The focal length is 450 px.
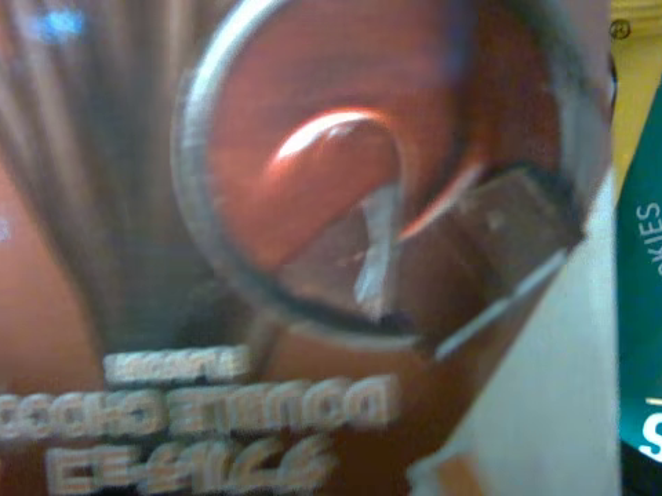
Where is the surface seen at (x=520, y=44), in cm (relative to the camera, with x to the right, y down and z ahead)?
(2.1, -2.3, 5.1)

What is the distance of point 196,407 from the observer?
5.1 cm

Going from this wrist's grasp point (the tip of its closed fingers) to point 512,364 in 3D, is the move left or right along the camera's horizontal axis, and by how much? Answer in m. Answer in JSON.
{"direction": "right", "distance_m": 0.028}

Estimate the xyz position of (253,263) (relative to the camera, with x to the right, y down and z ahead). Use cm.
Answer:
(-0.9, 0.2, 5.1)

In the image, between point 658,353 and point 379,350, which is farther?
point 658,353

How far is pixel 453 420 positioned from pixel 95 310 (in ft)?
0.144

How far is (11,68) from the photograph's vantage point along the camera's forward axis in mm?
48

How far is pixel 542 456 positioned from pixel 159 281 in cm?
5.1

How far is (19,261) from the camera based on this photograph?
0.165ft

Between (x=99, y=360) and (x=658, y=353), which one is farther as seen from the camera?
(x=658, y=353)

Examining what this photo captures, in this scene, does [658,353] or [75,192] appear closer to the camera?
[75,192]

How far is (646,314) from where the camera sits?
9.5 cm

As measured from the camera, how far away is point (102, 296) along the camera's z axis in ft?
0.167

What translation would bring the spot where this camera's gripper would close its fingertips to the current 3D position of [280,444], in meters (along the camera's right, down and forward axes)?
(0.001, -0.011, -0.043)

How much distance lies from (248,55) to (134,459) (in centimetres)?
4.9

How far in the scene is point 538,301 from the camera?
5.3cm

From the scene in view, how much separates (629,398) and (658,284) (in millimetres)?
25

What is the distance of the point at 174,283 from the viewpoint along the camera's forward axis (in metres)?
0.051

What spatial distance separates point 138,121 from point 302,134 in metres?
0.019

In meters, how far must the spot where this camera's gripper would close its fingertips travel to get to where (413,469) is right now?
0.045

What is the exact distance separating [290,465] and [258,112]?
41 mm

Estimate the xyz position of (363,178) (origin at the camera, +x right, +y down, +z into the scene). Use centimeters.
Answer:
(0.4, -0.8, 5.1)

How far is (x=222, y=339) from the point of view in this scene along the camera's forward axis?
51 mm

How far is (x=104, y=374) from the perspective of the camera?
0.051 m
